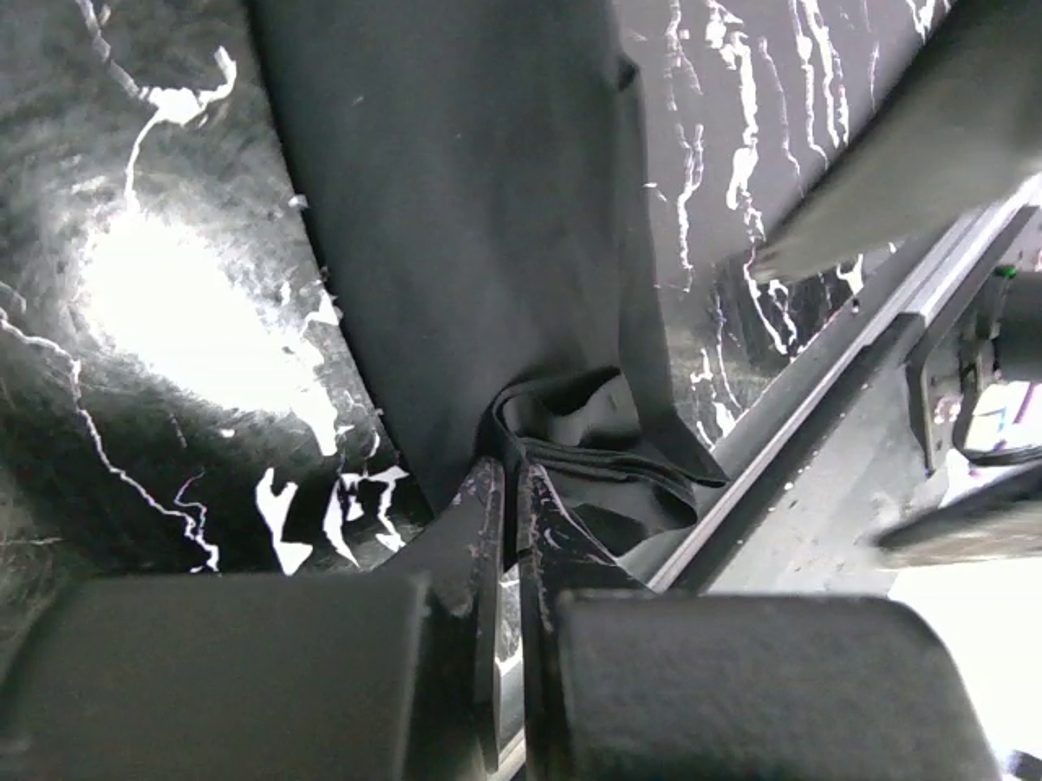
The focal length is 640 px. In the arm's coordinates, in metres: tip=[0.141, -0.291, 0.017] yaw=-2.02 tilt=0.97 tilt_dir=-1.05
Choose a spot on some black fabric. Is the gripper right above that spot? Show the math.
Black fabric: pixel (461, 134)
Spot straight below the gripper: (491, 471)
Gap right in the image ~ -0.010 m
Gap up in the image ~ 0.078 m
Image right, in the arm's axes = (cos(yaw), sin(yaw)) = (cos(-2.02), sin(-2.02)) = (-0.434, -0.901)
Image up, in the arm's axes = (-sin(yaw), cos(yaw)) = (0.901, -0.434)
Move = gap right * image right + gap up * image up = -0.010 * (-0.434, -0.901) + 0.078 * (0.901, -0.434) = (0.075, -0.025) m
Goal = tip + move = (0.141, -0.291) + (0.075, -0.025) = (0.216, -0.316) m
Length of the move = sqrt(0.075**2 + (-0.025)**2) = 0.079 m
Lined up (within 0.02 m)? 0.079 >= 0.02, so no
